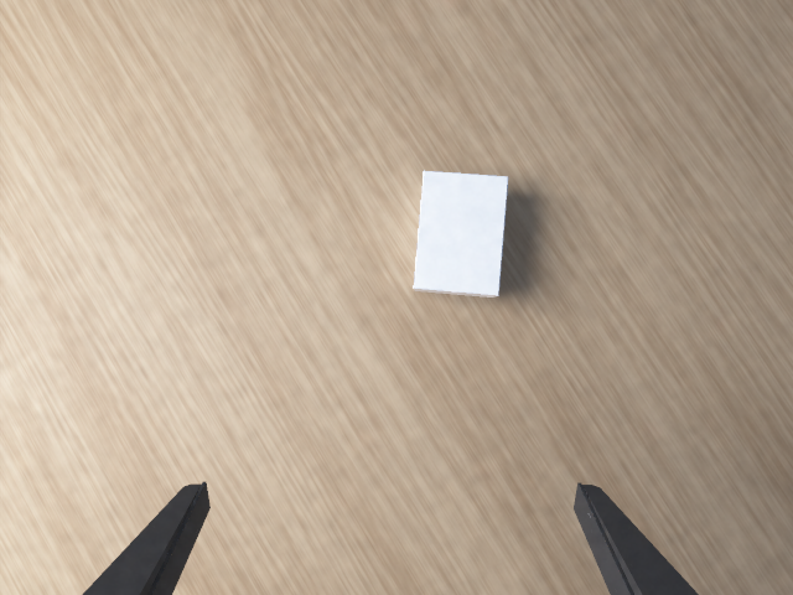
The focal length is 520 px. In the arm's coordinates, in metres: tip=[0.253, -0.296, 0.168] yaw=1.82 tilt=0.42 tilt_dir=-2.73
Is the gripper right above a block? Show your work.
Block: pixel (461, 233)
Spot straight below the gripper: (410, 412)
Gap right in the picture ≈ 0.018 m
Gap up in the picture ≈ 0.069 m
Picture right, in the arm's axes = (cos(yaw), sin(yaw)) = (cos(1.82), sin(1.82)) = (-0.247, 0.969)
Picture up, in the arm's axes = (-sin(yaw), cos(yaw)) = (-0.969, -0.247)
Move = gap right × picture right + gap up × picture up = 0.018 × (-0.247, 0.969) + 0.069 × (-0.969, -0.247) = (-0.071, 0.000) m
Target = tip + move = (0.253, -0.296) + (-0.071, 0.000) = (0.182, -0.296) m
Distance to move = √((-0.071)² + 0.000²) = 0.071 m
Lined up (within 0.02 m)? 0.071 ≥ 0.02, so no
